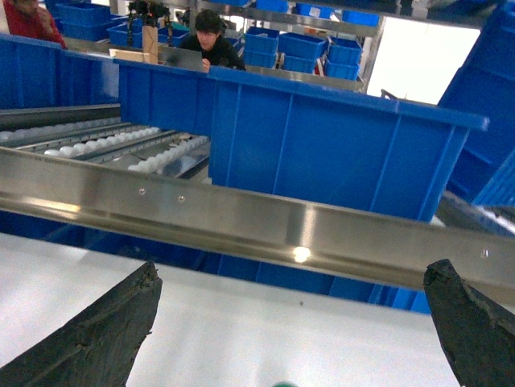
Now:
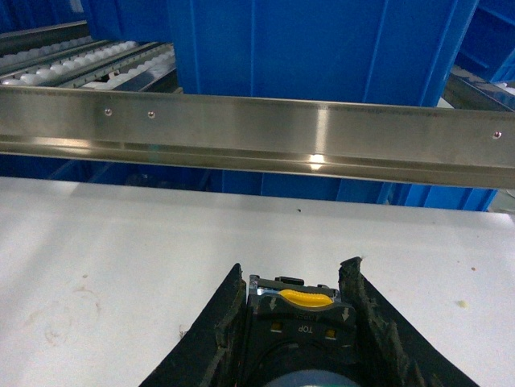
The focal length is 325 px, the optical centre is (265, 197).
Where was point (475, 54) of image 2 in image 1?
[458, 180]
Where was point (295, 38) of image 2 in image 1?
[317, 153]
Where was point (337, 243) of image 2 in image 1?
[337, 340]
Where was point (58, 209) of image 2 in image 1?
[64, 274]
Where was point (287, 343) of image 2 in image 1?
moved
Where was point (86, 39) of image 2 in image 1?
[116, 119]
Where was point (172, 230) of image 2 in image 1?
[176, 310]
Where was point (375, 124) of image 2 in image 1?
[379, 232]
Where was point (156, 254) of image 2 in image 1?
[158, 333]
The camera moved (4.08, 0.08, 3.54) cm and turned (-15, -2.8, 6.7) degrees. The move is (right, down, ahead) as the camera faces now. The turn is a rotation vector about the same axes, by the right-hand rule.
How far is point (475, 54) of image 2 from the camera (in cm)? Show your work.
Same point in image 1: (458, 180)
Lens distortion: small
Without the rotation = (458, 180) rotated by (15, 2.8, -6.7) degrees = (484, 63)
Parallax in x = 484 − 475 = 9 px, too small to triangulate
Depth ≈ 56.2 cm
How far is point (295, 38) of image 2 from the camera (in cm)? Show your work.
Same point in image 1: (317, 153)
Lens distortion: small
Without the rotation = (317, 153) rotated by (15, 2.8, -6.7) degrees = (327, 53)
Parallax in x = 327 − 295 = 32 px
Pixels from centre = 327 − 265 = 62 px
Depth = (focal length × move right − pixels from centre × move ahead) ÷ parallax = (325 × 4.08 − 62 × 3.54) ÷ 32 = (1326 − 219.48) ÷ 32 = 1106.52 ÷ 32 = 34.6 cm
